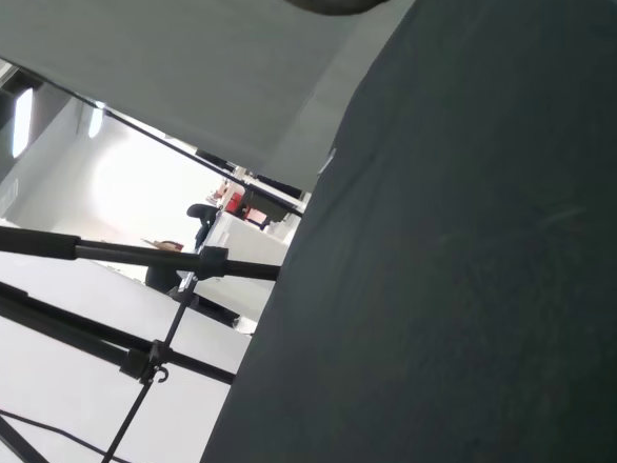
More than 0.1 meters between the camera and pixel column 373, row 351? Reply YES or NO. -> YES
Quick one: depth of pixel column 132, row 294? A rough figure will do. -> 2.5 meters
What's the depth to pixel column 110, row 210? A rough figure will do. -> 6.8 meters
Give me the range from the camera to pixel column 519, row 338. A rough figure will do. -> 0.2 meters
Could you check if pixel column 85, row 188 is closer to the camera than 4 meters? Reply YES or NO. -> NO
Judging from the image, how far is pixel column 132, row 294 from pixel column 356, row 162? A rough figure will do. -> 2.0 meters
